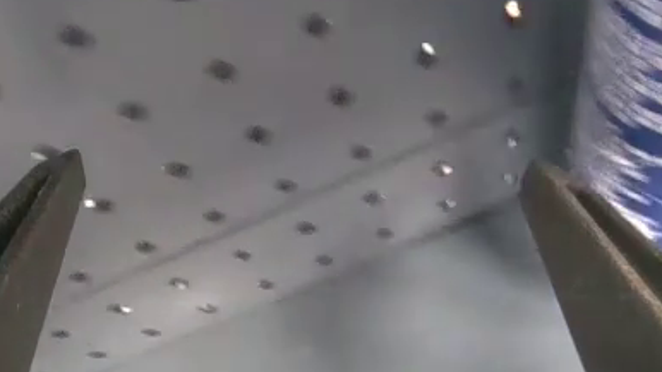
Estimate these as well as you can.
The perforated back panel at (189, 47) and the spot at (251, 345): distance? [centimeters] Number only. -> 12.6
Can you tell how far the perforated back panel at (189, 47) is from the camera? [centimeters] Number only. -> 12.8
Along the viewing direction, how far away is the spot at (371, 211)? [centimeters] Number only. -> 20.0
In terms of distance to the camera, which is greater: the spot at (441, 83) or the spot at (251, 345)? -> spot at (251, 345)
